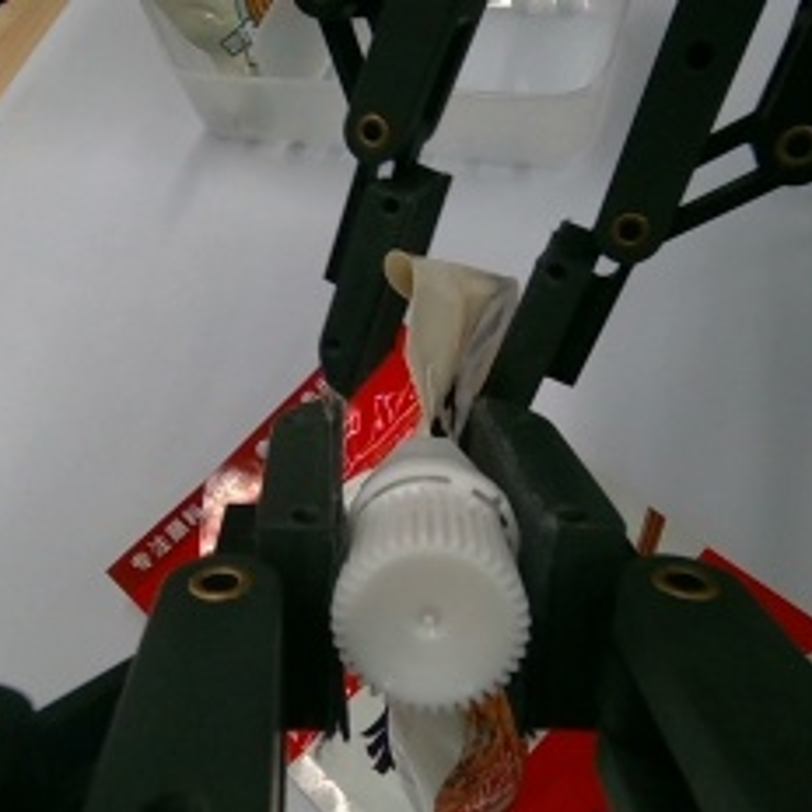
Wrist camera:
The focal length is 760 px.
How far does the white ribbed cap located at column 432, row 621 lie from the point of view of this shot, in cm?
About 7.7 centimetres.
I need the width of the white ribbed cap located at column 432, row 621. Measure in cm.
1.7 centimetres or so.
